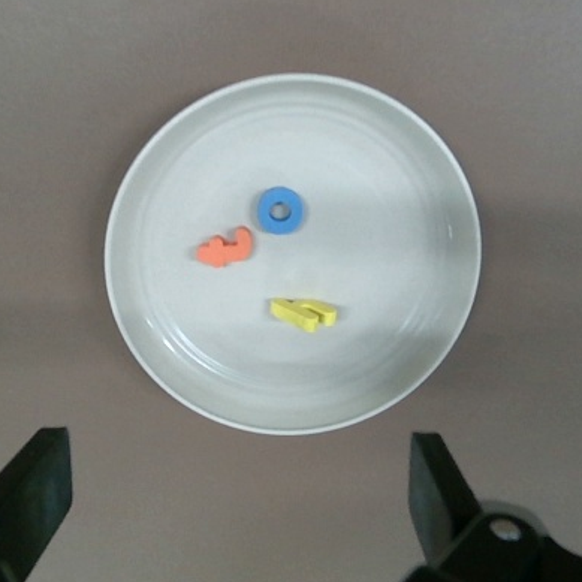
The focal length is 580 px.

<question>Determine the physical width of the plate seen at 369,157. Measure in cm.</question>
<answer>19.8 centimeters</answer>
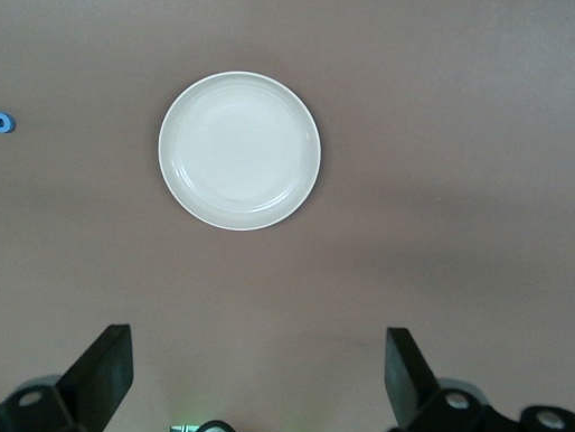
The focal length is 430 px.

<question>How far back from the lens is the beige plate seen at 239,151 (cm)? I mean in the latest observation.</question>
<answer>55.1 centimeters</answer>
